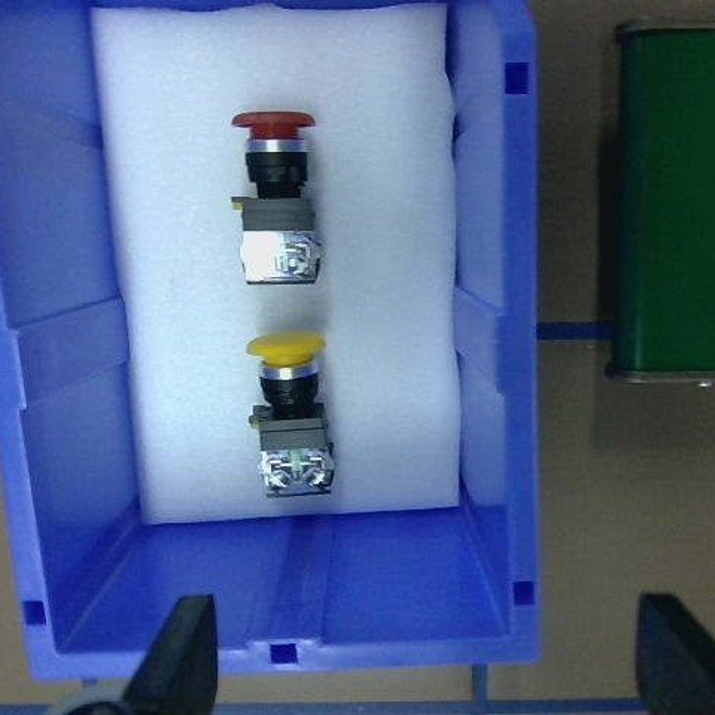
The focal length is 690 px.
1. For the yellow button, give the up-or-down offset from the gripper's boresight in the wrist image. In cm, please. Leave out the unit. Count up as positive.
4.3
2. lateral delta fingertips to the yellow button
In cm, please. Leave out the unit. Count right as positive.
-5.6
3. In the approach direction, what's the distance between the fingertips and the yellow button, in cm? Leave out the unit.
17.8
